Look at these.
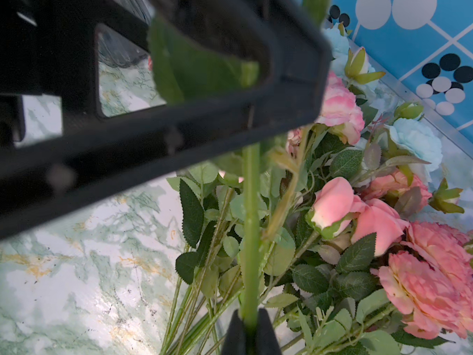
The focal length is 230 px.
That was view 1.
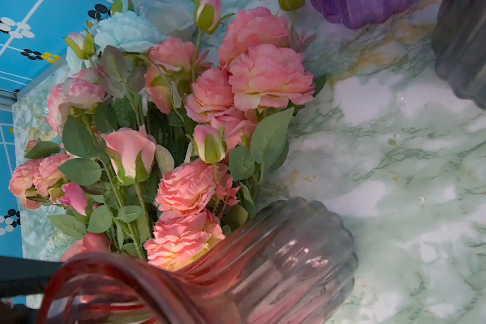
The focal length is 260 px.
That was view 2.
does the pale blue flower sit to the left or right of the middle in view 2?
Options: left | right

left

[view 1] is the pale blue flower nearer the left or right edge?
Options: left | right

right

